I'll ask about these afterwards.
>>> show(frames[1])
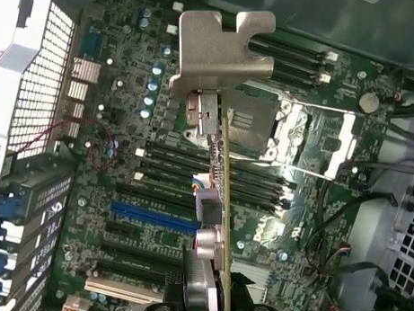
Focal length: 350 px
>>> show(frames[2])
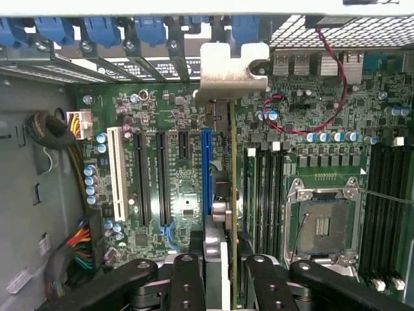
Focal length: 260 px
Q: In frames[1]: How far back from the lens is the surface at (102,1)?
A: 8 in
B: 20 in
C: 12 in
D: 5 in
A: C: 12 in
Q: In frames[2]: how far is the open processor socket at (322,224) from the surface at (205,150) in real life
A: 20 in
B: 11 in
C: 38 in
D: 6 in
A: D: 6 in
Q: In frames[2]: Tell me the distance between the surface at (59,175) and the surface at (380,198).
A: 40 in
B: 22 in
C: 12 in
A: C: 12 in
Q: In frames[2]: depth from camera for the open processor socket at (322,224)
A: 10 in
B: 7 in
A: A: 10 in
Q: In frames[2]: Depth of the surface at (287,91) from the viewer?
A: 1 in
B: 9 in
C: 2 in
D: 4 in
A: B: 9 in
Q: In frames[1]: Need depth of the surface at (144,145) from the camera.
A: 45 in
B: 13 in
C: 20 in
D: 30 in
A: B: 13 in
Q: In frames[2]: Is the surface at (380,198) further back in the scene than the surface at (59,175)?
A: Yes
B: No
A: A: Yes
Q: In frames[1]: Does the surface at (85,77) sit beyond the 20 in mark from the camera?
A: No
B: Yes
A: A: No
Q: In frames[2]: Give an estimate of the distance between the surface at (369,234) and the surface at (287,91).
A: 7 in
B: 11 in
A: A: 7 in
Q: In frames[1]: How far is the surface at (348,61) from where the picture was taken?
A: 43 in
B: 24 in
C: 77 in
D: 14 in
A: D: 14 in
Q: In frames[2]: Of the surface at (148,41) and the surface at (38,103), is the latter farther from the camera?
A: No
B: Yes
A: B: Yes
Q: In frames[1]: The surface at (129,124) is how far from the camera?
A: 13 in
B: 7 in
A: A: 13 in
